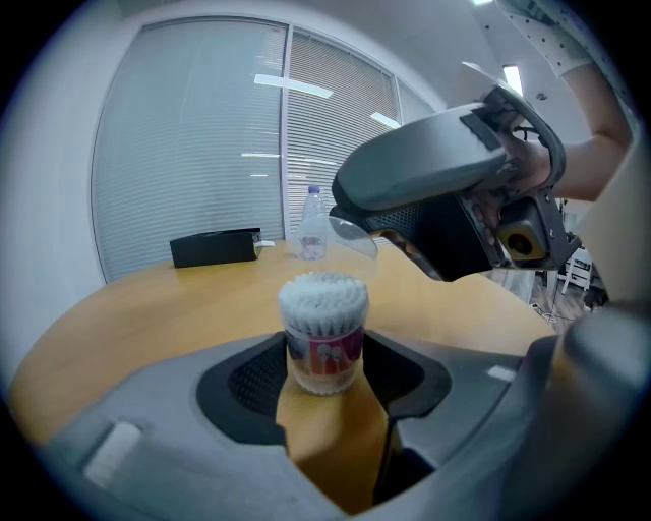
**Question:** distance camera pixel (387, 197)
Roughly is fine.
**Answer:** approximately 5cm

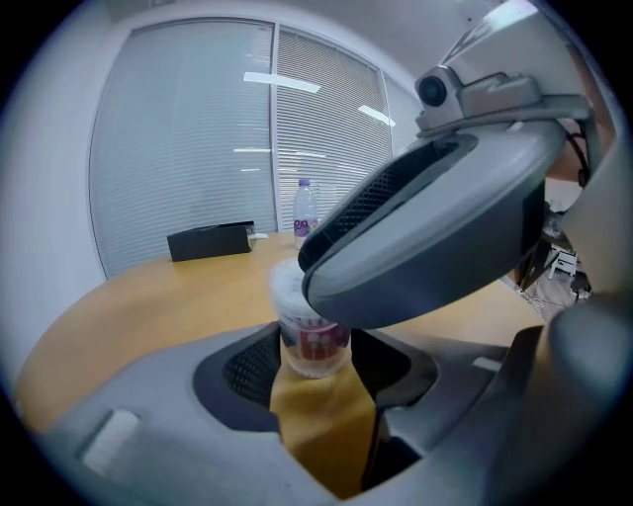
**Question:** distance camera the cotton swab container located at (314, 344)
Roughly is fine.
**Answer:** approximately 6cm

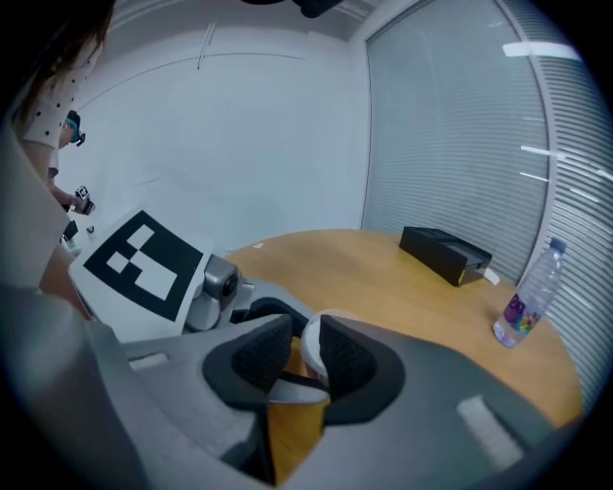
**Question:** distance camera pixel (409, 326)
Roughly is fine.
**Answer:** approximately 18cm

